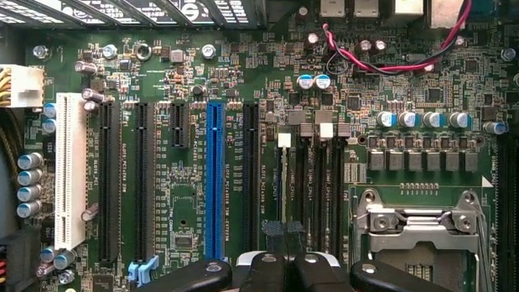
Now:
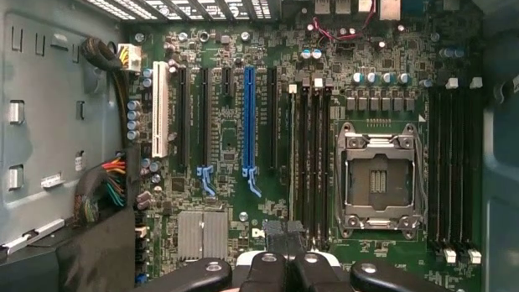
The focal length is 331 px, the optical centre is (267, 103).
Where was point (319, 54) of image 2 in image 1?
[326, 82]
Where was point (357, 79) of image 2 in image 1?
[388, 122]
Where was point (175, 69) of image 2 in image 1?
[95, 104]
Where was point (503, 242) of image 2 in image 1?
out of view
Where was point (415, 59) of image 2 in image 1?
[476, 90]
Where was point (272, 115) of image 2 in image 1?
[251, 177]
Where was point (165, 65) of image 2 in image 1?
[78, 99]
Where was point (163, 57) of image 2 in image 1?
[78, 83]
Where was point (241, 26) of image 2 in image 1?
[202, 35]
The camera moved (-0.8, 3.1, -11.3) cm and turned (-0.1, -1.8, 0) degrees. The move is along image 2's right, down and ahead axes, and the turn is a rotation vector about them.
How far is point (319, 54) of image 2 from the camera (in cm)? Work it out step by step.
Same point in image 1: (326, 82)
Lens distortion: small
Without the rotation = (326, 82) rotated by (0.1, 1.8, 0) degrees = (337, 81)
Shift in y = 81 - 54 = 27 px
Pixels from centre = 81 - 103 = -22 px
Depth = (focal length · move down - pixels from centre · move ahead) / shift = (331 · 3.1 - (-22) · (-11.3)) / 27 = (1026.1 - 248.6) / 27 = 777.5 / 27 = 28.8 cm
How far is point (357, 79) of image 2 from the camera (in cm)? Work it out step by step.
Same point in image 1: (388, 122)
Lens distortion: small
Without the rotation = (388, 122) rotated by (0.1, 1.8, 0) degrees = (400, 122)
Shift in x = 400 - 357 = 43 px
Pixels from centre = 400 - 267 = 133 px
Depth = (focal length · move right - pixels from centre · move ahead) / shift = (331 · (-0.8) - 133 · (-11.3)) / 43 = (-264.8 - (-1502.9)) / 43 = 1238.1 / 43 = 28.8 cm
